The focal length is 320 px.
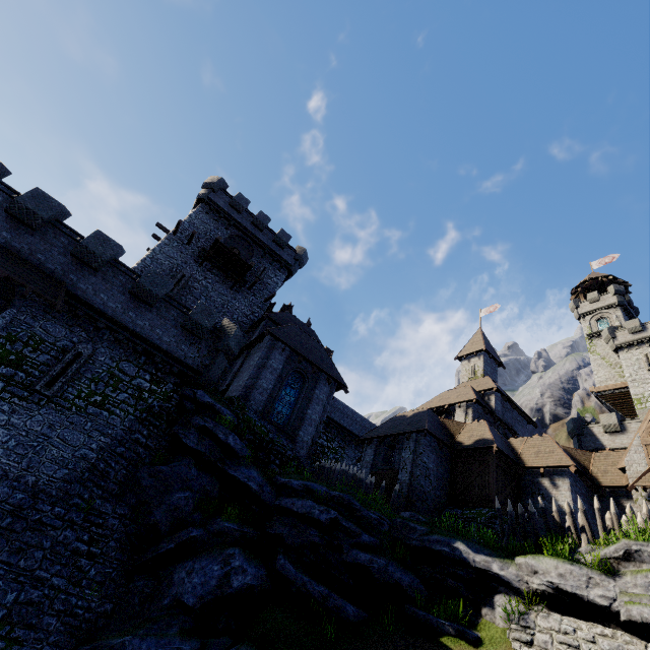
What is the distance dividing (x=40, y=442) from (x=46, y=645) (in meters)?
6.73

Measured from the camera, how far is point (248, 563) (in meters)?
12.3

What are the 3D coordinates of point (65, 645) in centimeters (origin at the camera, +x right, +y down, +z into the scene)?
(-882, 1089, 1105)

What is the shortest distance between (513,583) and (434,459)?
413 inches

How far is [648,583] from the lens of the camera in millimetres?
9562

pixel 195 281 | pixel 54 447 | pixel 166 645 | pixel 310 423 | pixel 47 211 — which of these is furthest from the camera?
pixel 195 281

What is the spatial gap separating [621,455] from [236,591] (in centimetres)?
2510

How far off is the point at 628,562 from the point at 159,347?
20.2 m

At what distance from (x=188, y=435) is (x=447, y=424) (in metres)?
19.3

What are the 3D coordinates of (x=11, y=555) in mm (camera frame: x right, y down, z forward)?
(-10936, 8029, 11344)

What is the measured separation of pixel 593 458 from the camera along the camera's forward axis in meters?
22.7

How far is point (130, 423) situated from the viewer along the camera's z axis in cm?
1516

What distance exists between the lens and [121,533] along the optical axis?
13125 millimetres

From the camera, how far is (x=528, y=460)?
21797 millimetres

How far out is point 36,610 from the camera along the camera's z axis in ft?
36.2

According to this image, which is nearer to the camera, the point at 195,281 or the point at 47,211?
the point at 47,211

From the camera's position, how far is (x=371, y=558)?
41.8 feet

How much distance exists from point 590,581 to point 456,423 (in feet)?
51.5

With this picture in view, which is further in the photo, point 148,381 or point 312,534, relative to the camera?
point 148,381

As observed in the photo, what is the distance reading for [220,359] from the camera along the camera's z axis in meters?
18.3

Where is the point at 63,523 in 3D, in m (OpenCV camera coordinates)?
(-10.01, 7.60, 12.44)

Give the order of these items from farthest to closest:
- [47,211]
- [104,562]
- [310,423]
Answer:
1. [310,423]
2. [47,211]
3. [104,562]

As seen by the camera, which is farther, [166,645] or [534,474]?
[534,474]
